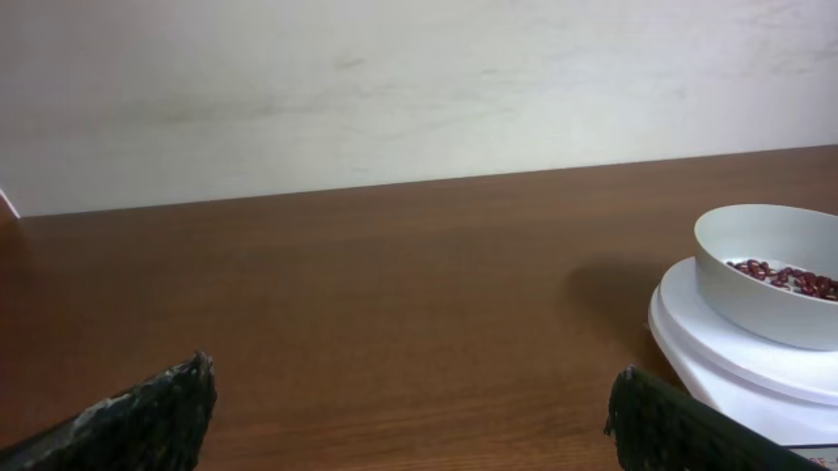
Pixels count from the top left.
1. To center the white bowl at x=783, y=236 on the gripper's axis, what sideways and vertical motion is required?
Right 27.6 cm / down 6.8 cm
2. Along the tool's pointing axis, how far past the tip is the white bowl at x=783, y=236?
21.7 cm
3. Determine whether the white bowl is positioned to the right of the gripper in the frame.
Yep
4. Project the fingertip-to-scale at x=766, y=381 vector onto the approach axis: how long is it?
11.5 cm
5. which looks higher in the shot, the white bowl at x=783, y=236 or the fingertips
The white bowl at x=783, y=236
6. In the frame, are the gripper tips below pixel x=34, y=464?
Nope
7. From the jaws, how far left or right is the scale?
Right 20.5 cm
